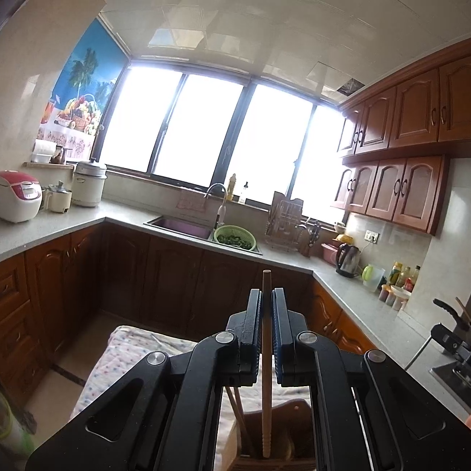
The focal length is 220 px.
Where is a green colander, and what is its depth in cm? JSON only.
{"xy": [235, 238], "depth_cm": 164.3}
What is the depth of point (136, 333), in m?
0.475
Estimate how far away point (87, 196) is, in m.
1.165
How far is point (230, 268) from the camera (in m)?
1.369
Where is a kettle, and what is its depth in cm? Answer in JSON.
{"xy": [347, 255], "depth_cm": 154.3}
